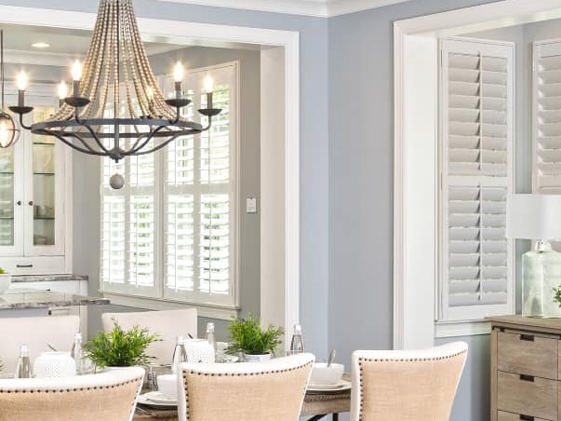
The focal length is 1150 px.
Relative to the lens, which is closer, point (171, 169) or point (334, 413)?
point (334, 413)

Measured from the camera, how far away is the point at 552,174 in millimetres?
6256

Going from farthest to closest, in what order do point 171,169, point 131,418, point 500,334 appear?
1. point 171,169
2. point 500,334
3. point 131,418

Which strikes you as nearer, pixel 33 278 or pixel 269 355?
pixel 269 355

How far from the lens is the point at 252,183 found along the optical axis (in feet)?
21.0

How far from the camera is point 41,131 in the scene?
3.64 metres

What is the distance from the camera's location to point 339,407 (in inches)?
148

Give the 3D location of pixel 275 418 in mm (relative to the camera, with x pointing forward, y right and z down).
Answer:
(3282, -14, 591)

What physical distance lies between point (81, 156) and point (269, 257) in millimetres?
2720

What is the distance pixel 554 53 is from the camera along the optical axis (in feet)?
20.4

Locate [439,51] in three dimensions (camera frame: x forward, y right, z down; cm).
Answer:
(596, 80, -80)

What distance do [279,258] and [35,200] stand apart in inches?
114

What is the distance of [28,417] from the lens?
2.80m

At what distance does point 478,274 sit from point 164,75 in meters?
2.37

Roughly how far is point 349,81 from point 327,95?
0.16 metres

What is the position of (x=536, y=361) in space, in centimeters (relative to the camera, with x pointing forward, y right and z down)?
(565, 122, 72)

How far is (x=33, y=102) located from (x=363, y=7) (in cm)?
324

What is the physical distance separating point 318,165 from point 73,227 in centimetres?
292

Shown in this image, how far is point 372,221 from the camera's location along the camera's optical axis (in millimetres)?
5906

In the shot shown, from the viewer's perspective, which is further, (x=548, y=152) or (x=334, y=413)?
(x=548, y=152)

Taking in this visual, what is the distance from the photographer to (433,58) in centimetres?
584

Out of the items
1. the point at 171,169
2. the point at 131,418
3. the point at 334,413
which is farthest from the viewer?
the point at 171,169

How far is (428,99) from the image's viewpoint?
5.83 m
